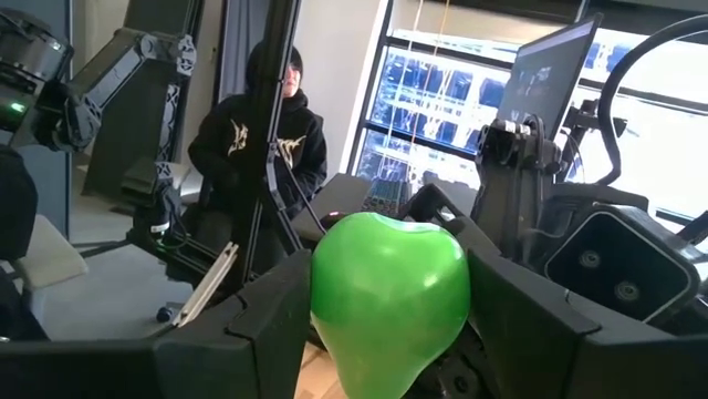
Prompt: Work out how far the surface at x=444, y=341 is from the camera's viewpoint. Tell me briefly.
Response: Roughly 0.10 m from the viewpoint.

Prompt: Compute the depth of the surface at x=669, y=221 in camera coordinates. Tell me briefly.
Response: Approximately 2.88 m.

Prompt: So how much further back is the surface at x=147, y=279 than the surface at x=324, y=190, then? Tell me briefly.
Response: It's 0.79 m deeper.

Prompt: What depth does the camera see the surface at x=375, y=21 at? Tell me briefly.
Response: The surface at x=375, y=21 sits about 3.09 m away.

Prompt: Quick one: depth of the surface at x=441, y=341? Tell me briefly.
Response: I'd estimate 0.10 m.

Prompt: How much distance lies between the surface at x=147, y=279 and the surface at x=375, y=21, point to point? Tell me briefly.
Response: Estimated: 2.63 m.

Prompt: Estimate the real-world distance between the surface at x=324, y=190 and the surface at x=441, y=341. Tell me briefly.
Response: The distance is about 1.03 m.

Prompt: Estimate the distance from the camera to the surface at x=112, y=18. Tell me briefly.
Response: I'd estimate 2.64 m.

